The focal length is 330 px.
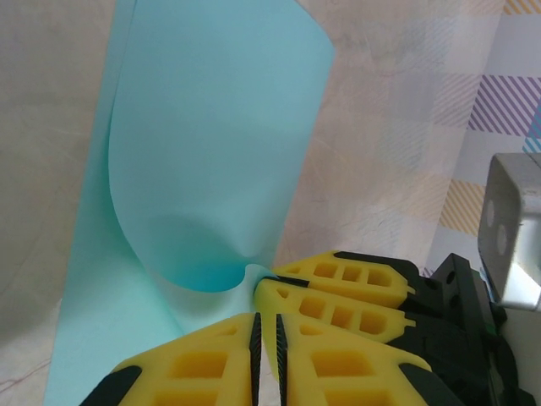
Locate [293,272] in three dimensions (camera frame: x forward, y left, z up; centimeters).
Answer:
(15.6, -1.3, -3.2)

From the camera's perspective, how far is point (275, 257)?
0.166 meters

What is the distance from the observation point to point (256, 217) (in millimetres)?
144

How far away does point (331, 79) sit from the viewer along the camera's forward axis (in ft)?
0.523

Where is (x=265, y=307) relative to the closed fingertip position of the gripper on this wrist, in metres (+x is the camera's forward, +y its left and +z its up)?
(0.049, 0.001, -0.009)

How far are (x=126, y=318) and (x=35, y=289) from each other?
0.031m

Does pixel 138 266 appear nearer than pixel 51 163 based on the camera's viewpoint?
No

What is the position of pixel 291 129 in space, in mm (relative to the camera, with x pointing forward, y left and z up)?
(145, -11, 32)

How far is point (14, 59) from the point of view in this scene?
0.065 m

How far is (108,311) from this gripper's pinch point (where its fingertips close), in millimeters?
49

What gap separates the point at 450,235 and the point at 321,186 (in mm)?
516

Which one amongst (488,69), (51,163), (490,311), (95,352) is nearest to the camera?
(51,163)

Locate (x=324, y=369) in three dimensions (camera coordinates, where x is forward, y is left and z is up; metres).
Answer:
(0.071, -0.012, -0.035)

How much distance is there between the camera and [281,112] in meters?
0.136

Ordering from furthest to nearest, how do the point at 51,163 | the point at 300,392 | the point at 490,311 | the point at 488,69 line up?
the point at 488,69 > the point at 490,311 > the point at 51,163 > the point at 300,392

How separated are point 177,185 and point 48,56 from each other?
0.048 m

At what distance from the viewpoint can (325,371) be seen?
7.1 centimetres

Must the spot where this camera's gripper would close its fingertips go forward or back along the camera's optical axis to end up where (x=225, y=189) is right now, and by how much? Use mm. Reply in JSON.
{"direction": "forward", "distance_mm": 31}

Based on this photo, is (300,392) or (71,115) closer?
(300,392)

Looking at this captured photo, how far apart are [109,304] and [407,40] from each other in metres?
0.232

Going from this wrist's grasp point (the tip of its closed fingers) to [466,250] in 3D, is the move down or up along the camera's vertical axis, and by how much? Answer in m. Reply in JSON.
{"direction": "down", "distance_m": 0.048}

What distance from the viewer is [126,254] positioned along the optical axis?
0.098 meters

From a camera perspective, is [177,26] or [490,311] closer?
[177,26]

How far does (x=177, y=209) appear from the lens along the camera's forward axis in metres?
0.108

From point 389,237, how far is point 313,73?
22.6cm

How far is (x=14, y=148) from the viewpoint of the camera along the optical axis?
69mm

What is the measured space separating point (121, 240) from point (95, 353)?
1.44 inches
